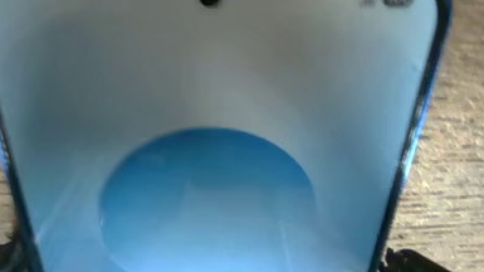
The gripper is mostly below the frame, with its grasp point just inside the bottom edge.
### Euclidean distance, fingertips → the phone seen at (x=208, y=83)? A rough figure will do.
About 2 inches

